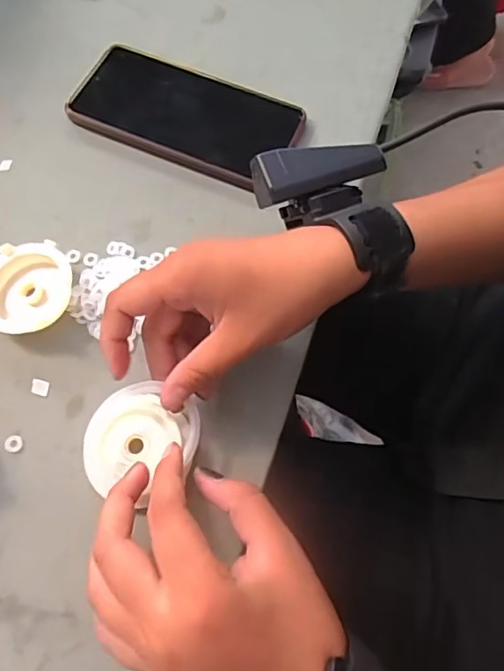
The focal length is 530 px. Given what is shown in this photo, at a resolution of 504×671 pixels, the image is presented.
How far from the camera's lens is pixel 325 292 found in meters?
0.266

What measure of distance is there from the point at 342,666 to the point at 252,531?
0.193ft

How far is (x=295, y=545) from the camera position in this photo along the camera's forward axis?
244mm

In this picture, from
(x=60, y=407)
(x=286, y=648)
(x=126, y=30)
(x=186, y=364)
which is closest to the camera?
(x=286, y=648)

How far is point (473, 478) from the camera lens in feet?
1.133

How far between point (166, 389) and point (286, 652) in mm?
123

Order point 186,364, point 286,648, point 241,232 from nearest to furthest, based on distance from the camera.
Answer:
point 286,648 → point 186,364 → point 241,232

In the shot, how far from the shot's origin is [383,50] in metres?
0.421

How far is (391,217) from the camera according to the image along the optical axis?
27.3cm

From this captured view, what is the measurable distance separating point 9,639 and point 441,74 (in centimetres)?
137.5

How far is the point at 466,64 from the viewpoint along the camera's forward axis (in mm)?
1238

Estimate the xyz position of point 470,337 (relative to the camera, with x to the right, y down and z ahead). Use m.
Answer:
(0.143, 0.000, 0.361)

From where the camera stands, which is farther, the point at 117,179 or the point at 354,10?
the point at 354,10

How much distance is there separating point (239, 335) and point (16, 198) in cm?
20.9

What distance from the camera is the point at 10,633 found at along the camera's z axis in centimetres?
27.4

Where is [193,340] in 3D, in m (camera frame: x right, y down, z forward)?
(-0.033, 0.002, 0.300)

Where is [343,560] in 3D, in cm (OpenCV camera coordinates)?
(6.0, 14.8, 37.4)

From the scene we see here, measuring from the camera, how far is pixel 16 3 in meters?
0.424

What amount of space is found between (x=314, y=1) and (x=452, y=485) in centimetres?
40.1

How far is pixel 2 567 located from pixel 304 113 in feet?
1.133

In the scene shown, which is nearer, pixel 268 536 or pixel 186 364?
pixel 268 536

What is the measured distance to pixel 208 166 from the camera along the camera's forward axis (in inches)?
14.40

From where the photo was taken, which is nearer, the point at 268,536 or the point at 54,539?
the point at 268,536
